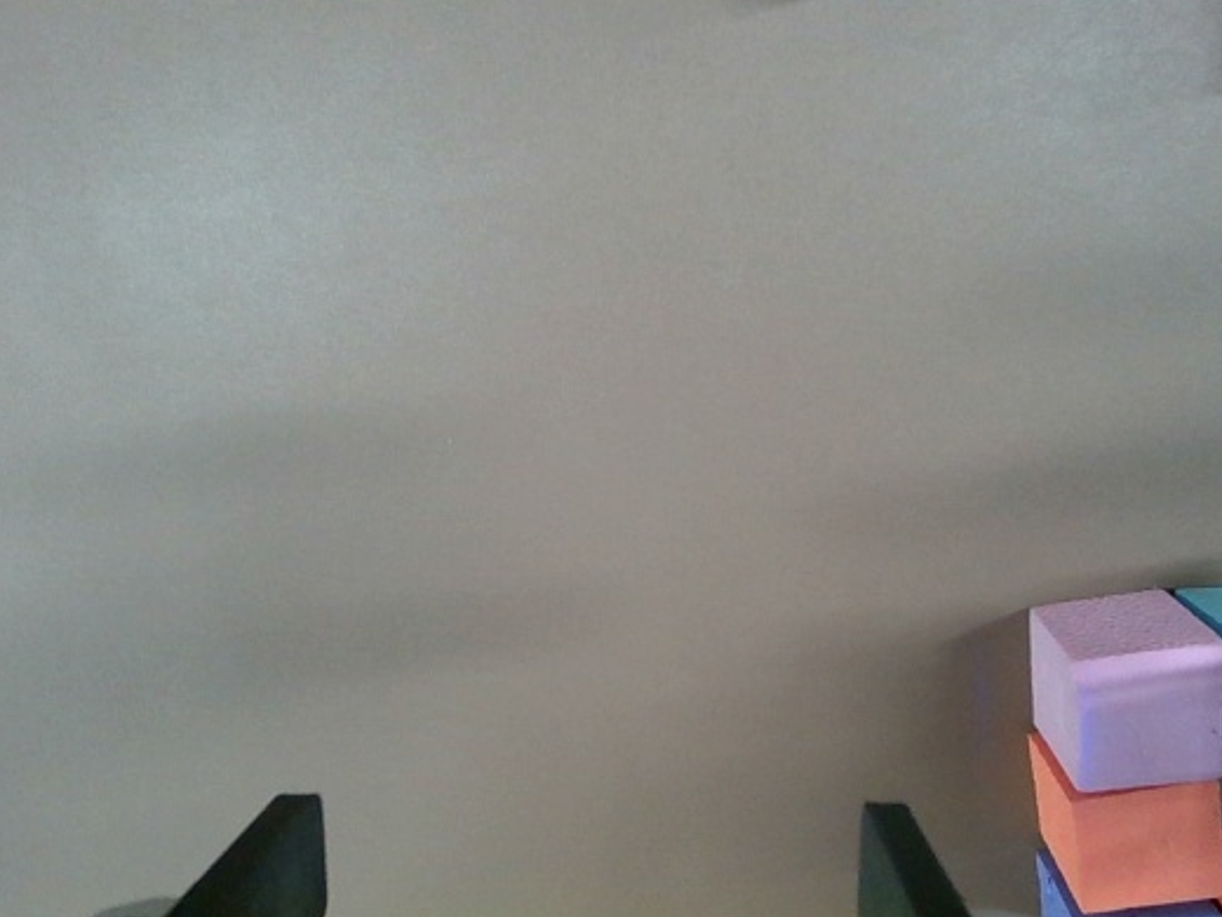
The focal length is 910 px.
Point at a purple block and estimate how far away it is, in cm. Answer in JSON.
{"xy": [1126, 668], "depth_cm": 36.8}
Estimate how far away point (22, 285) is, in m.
0.42
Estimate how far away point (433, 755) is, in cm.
47.6
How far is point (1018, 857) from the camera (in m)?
0.47
